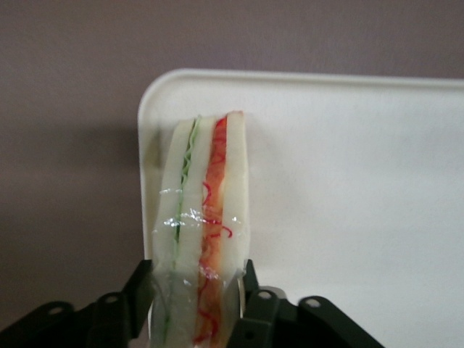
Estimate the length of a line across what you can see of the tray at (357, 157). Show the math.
Physical size ≈ 18.0 cm
Edge pixels: (298, 299), (307, 75)
Size in pixels = sqrt((307 - 298)^2 + (299 - 75)^2) = 224 px
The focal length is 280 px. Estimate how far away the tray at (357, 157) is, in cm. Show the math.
Distance from the camera = focal length * physical size / size in pixels = 280 * 18.0 / 224 = 22.5 cm
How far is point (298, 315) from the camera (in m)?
0.11
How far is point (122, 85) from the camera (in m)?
0.20
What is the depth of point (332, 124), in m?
0.20
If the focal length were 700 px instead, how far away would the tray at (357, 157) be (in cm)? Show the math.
Distance from the camera = focal length * physical size / size in pixels = 700 * 18.0 / 224 = 56.2 cm
